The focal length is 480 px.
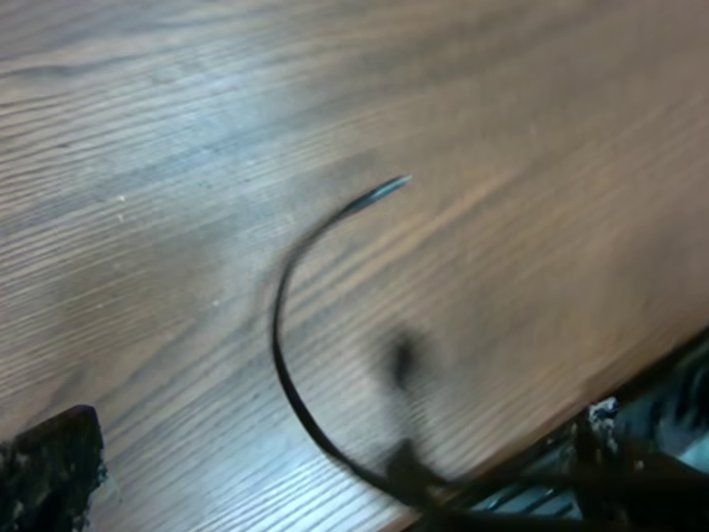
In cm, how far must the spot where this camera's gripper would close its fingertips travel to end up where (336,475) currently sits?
25.3

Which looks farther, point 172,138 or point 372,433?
point 372,433

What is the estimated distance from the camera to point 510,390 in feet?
1.204

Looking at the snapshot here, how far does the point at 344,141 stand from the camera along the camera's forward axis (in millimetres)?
308

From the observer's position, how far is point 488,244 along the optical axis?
0.351m

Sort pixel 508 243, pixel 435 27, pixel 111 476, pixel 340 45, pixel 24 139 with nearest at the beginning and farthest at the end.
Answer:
pixel 24 139
pixel 111 476
pixel 340 45
pixel 435 27
pixel 508 243

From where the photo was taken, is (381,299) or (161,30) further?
(381,299)

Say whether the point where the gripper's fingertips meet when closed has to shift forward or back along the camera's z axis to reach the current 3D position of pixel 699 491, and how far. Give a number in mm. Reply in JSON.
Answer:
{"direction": "back", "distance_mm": 29}

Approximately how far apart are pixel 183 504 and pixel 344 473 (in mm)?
104

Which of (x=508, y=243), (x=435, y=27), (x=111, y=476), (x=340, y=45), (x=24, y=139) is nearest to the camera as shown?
(x=24, y=139)

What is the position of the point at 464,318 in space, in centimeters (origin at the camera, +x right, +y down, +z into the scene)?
(7.9, 3.8, 34.8)

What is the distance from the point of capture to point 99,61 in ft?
0.845

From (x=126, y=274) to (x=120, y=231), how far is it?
0.024 metres

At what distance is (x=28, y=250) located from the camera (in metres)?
0.252

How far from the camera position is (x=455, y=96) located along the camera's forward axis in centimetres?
33.4

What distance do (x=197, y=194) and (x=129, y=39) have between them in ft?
0.301

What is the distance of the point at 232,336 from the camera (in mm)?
293

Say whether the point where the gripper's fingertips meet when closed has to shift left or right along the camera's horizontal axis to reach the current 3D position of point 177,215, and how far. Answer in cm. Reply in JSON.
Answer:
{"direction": "left", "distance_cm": 10.0}

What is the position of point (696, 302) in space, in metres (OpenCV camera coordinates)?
(0.303, 0.032, 0.429)

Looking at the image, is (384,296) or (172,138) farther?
(384,296)

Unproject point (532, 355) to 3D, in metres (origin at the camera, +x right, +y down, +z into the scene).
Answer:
(0.137, 0.069, 0.372)

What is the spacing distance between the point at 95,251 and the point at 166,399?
0.312 ft

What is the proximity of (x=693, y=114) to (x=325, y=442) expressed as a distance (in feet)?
1.327

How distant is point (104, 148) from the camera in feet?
0.857

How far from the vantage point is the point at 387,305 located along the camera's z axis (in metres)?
0.327

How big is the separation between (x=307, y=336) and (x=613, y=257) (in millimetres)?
259

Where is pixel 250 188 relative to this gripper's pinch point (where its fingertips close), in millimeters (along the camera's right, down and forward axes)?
(-60, -81, 195)
